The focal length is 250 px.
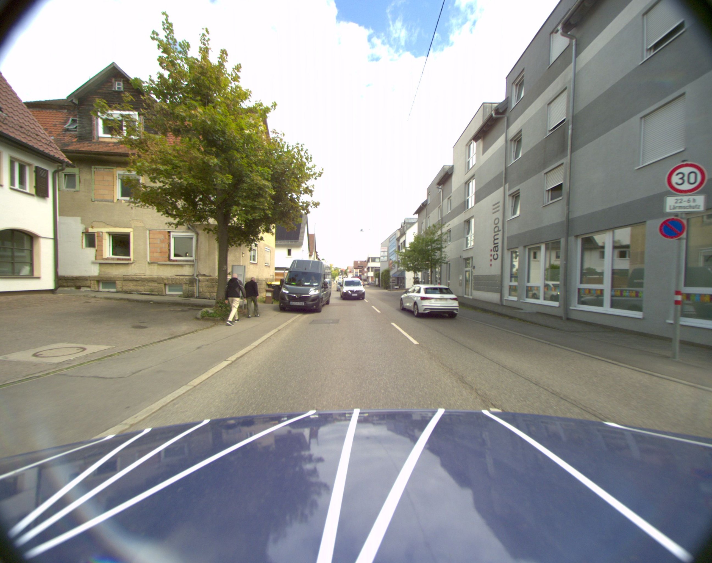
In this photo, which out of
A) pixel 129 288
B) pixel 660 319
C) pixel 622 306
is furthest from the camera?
pixel 129 288

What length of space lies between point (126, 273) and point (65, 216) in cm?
424

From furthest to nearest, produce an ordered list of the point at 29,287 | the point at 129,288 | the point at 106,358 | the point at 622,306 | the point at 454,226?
1. the point at 454,226
2. the point at 129,288
3. the point at 622,306
4. the point at 29,287
5. the point at 106,358

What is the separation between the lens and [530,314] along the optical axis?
37.1 feet

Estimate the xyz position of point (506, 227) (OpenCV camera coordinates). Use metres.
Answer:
(7.95, -3.03, 13.33)

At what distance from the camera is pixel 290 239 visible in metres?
40.7

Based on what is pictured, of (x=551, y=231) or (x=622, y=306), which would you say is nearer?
(x=551, y=231)

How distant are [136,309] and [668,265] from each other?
17.2 metres

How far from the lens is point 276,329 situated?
860 cm

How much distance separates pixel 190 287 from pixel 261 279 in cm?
554

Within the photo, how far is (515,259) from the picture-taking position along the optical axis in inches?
523

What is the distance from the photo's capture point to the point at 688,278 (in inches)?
240

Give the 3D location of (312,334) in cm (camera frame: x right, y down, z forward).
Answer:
(-144, 160, 794)

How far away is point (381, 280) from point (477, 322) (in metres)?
43.1

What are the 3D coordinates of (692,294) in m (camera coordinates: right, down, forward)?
(7.87, 0.25, 5.86)

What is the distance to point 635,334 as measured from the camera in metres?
6.96

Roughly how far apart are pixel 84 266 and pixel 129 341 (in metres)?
11.9

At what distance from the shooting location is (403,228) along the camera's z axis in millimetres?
48748

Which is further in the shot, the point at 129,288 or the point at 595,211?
the point at 129,288

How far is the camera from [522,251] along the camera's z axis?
11.9 m

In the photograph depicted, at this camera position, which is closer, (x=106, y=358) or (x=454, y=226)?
(x=106, y=358)

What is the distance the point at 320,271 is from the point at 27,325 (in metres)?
9.61

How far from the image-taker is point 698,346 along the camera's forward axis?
563 cm
